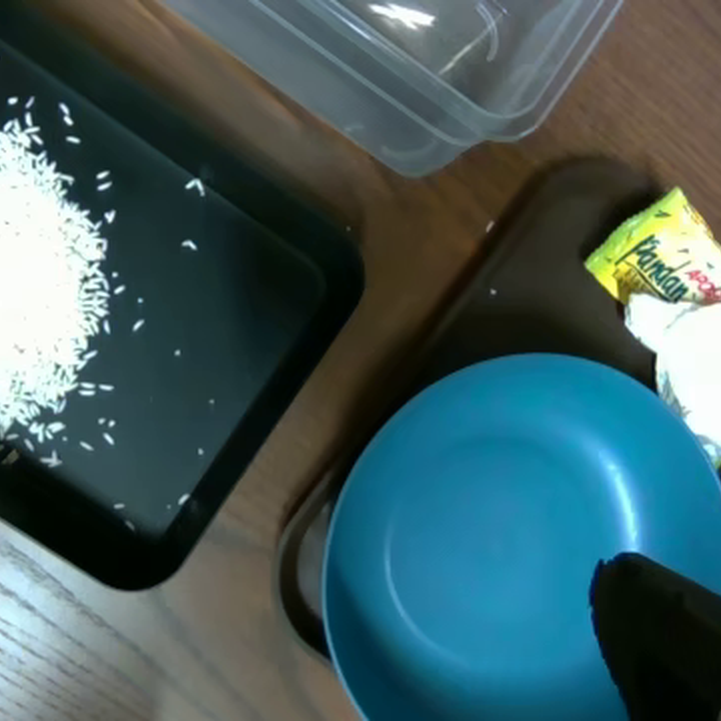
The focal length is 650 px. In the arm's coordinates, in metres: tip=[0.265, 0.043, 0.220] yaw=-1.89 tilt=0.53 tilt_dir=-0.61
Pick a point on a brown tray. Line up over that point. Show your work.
Brown tray: pixel (529, 307)
Going straight down, the gripper lands at: (203, 450)
Error right in the picture ≈ 0.171 m
Error up in the picture ≈ 0.075 m
Picture right, in the arm's axes = (cos(yaw), sin(yaw)) = (cos(-1.89), sin(-1.89)) = (-0.314, -0.949)
Picture up, in the arm's axes = (-sin(yaw), cos(yaw)) = (0.949, -0.314)
Move = error right × picture right + error up × picture up = 0.171 × (-0.314, -0.949) + 0.075 × (0.949, -0.314) = (0.017, -0.186) m
New position = tip + move = (0.265, 0.043) + (0.017, -0.186) = (0.282, -0.143) m
Distance to move = √(0.017² + (-0.186)²) = 0.187 m
Already lined up (within 0.02 m)? 0.187 ≥ 0.02, so no
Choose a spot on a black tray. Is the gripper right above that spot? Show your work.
Black tray: pixel (241, 303)
Going straight down, the gripper lands at: (203, 450)
Error right in the picture ≈ 0.018 m
Error up in the picture ≈ 0.073 m
Picture right, in the arm's axes = (cos(yaw), sin(yaw)) = (cos(-1.89), sin(-1.89)) = (-0.314, -0.949)
Picture up, in the arm's axes = (-sin(yaw), cos(yaw)) = (0.949, -0.314)
Move = error right × picture right + error up × picture up = 0.018 × (-0.314, -0.949) + 0.073 × (0.949, -0.314) = (0.064, -0.040) m
New position = tip + move = (0.265, 0.043) + (0.064, -0.040) = (0.329, 0.003) m
Distance to move = √(0.064² + (-0.040)²) = 0.075 m
Lined up (within 0.02 m)? 0.075 ≥ 0.02, so no
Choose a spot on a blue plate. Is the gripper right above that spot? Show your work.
Blue plate: pixel (533, 471)
Going straight down, the gripper lands at: (203, 450)
Error right in the picture ≈ 0.172 m
Error up in the picture ≈ -0.011 m
Picture right, in the arm's axes = (cos(yaw), sin(yaw)) = (cos(-1.89), sin(-1.89)) = (-0.314, -0.949)
Picture up, in the arm's axes = (-sin(yaw), cos(yaw)) = (0.949, -0.314)
Move = error right × picture right + error up × picture up = 0.172 × (-0.314, -0.949) + (-0.011) × (0.949, -0.314) = (-0.064, -0.160) m
New position = tip + move = (0.265, 0.043) + (-0.064, -0.160) = (0.201, -0.117) m
Distance to move = √((-0.064)² + (-0.160)²) = 0.172 m
Lined up (within 0.02 m)? 0.172 ≥ 0.02, so no
